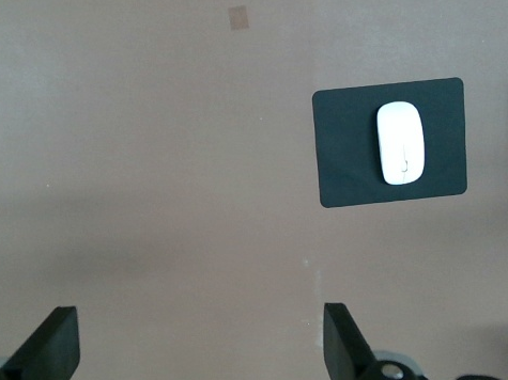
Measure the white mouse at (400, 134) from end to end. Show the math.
Actual size ≈ 11.1 cm
Edges: (397, 101), (405, 183)
Apparent size = √((405 − 397)² + (183 − 101)²) = 82 px
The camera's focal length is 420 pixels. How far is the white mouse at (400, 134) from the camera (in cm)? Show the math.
Distance = focal length × actual size / apparent size = 420 × 11.1 / 82 = 56.9 cm
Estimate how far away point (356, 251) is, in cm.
58.5
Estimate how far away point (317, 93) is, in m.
0.56
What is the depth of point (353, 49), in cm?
55.3
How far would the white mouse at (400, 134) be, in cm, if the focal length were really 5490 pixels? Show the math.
Distance = focal length × actual size / apparent size = 5490 × 11.1 / 82 = 743.2 cm
